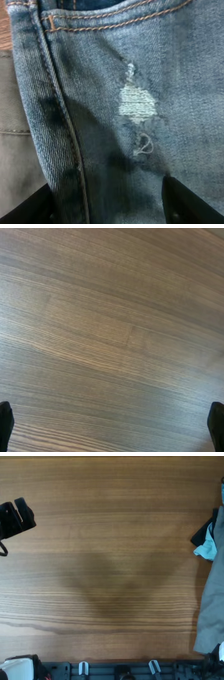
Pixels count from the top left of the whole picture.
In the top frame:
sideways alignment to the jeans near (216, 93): 4.7 centimetres right
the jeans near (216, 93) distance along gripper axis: 1.5 centimetres
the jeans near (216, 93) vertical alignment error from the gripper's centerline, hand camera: 4.0 centimetres up
